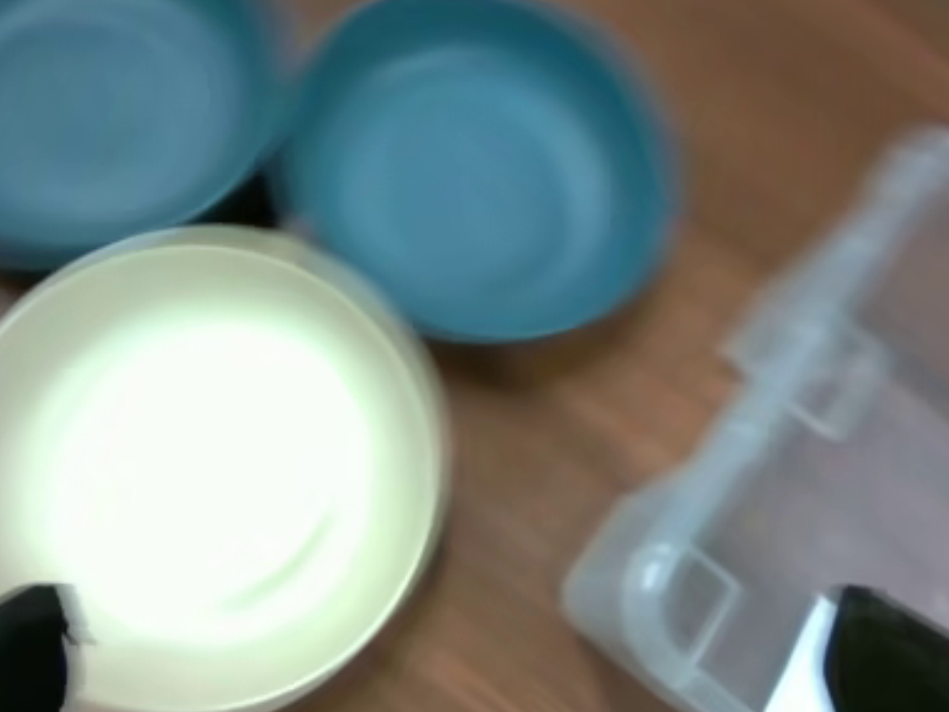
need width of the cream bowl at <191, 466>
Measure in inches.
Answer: I'd say 8.0 inches.
